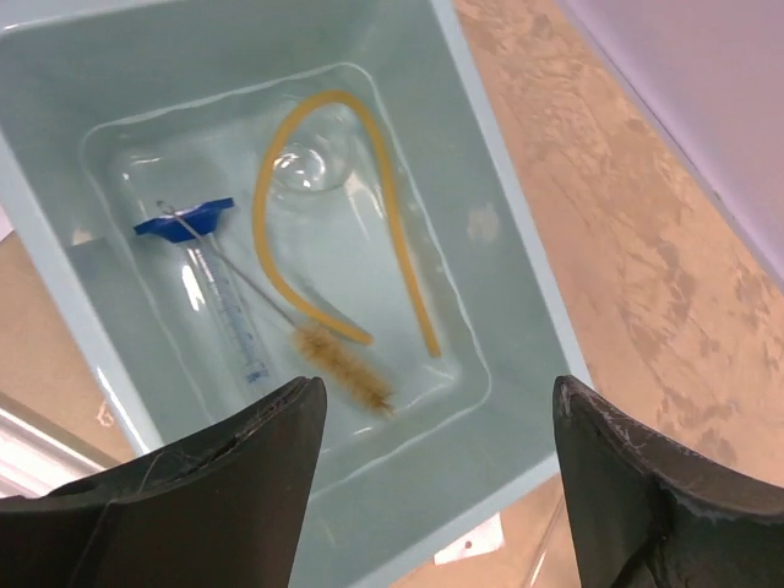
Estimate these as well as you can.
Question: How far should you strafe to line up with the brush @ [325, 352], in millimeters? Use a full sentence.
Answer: To line the gripper up with the brush @ [325, 352], it needs to move 91 millimeters left.

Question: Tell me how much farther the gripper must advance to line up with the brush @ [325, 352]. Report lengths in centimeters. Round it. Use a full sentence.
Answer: The forward distance from the fingertips along the tool axis to the brush @ [325, 352] is 14 centimeters.

